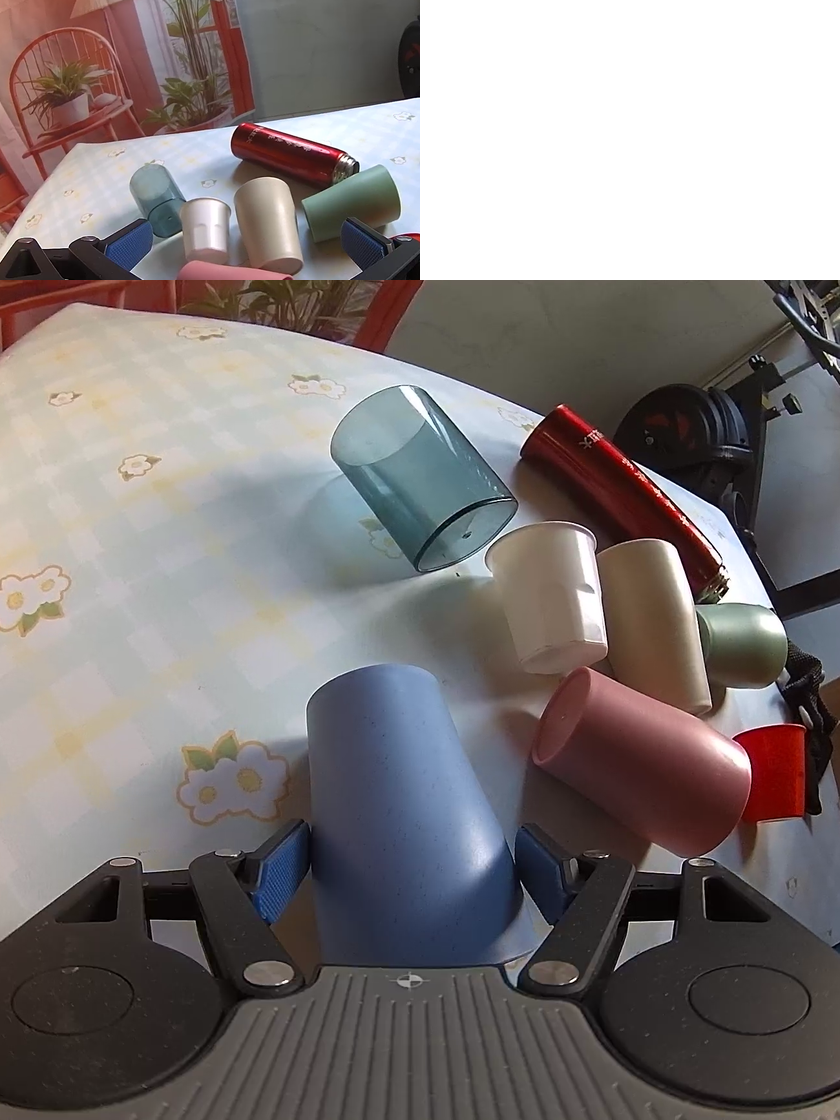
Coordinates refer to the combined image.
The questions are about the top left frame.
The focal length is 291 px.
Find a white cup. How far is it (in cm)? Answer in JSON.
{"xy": [205, 228], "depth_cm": 30.4}
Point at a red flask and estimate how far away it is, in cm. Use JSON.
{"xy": [291, 152], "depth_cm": 38.9}
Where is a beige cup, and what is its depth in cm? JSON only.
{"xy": [270, 226], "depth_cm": 28.5}
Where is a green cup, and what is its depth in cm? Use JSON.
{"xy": [353, 203], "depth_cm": 28.8}
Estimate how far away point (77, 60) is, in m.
0.79
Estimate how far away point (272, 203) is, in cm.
30.2
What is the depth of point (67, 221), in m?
0.42
